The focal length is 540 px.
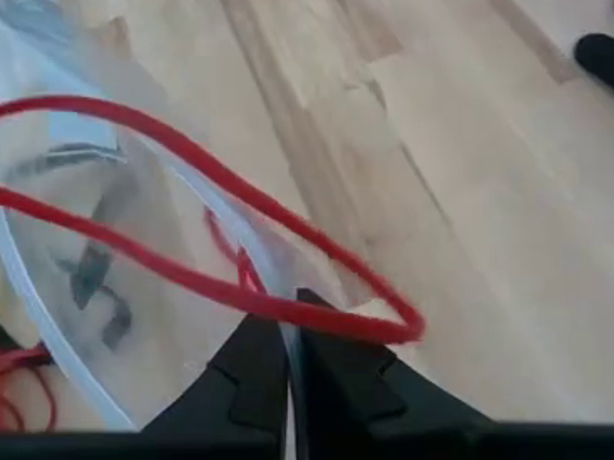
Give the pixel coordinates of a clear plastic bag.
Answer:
(64, 243)

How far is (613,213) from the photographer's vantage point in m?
0.252

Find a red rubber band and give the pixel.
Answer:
[178,141]

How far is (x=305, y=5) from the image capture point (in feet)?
1.161

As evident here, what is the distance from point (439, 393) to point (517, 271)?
194mm

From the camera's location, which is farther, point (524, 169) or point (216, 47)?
point (216, 47)

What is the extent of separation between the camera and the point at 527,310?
9.40 inches

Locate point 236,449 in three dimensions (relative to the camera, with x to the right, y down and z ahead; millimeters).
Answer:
(-5, 14, 35)

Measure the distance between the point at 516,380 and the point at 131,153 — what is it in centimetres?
23.5

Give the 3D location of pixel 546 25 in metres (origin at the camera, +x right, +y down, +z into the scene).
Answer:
(0.127, -0.109, 0.308)

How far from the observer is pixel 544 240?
252mm

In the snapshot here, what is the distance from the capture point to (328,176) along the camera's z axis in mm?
288

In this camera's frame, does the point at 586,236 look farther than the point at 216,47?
No

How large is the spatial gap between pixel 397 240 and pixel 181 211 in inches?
4.57

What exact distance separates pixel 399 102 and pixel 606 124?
9.7cm

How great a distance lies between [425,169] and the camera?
279 mm

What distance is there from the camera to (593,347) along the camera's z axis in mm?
228

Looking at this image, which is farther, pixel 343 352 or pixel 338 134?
pixel 338 134

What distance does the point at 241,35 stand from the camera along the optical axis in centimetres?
35.3
